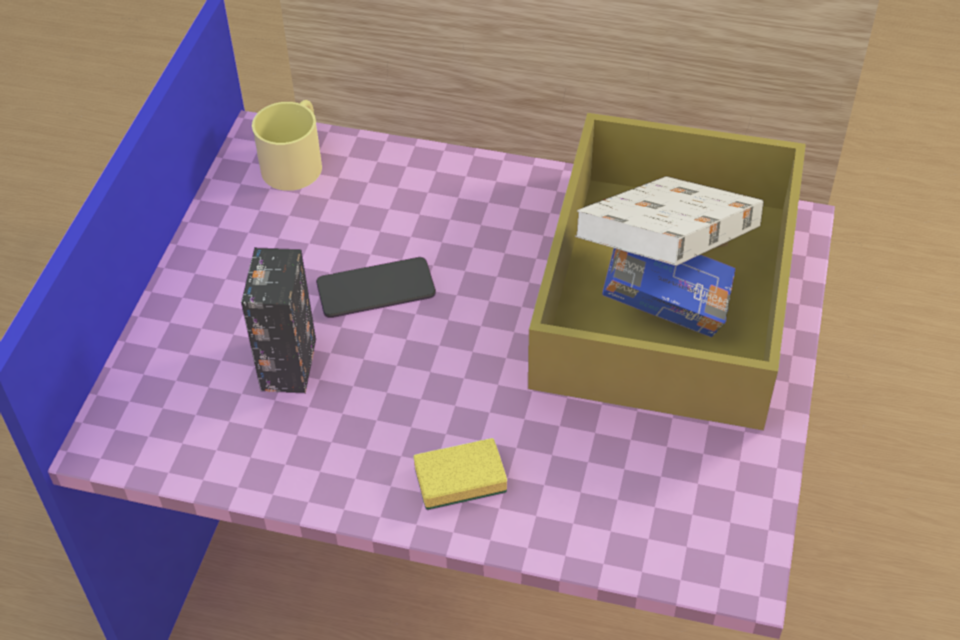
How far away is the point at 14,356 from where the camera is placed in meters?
1.582

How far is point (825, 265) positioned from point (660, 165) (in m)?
0.267

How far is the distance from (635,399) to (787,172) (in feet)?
1.373

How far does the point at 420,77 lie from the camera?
2.326m

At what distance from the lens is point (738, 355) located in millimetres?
1812

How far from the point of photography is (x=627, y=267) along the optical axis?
1.765m

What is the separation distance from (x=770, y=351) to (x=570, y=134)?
0.782m

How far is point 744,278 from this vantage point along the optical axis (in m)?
1.898

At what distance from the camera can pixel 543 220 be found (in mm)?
1977

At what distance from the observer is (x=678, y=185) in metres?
1.855

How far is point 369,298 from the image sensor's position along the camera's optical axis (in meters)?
1.877

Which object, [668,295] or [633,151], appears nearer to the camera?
[668,295]

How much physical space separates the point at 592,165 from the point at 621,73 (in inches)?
11.04

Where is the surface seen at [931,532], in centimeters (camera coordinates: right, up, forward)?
(75.7, -35.6, 234.6)

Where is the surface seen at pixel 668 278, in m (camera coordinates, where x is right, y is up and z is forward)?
(0.239, 0.053, 1.775)

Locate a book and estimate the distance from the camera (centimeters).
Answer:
[669, 220], 171.4 centimeters

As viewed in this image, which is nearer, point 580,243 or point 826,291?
point 580,243

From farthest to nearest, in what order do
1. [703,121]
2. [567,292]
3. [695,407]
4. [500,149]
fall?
[500,149] > [703,121] > [567,292] > [695,407]
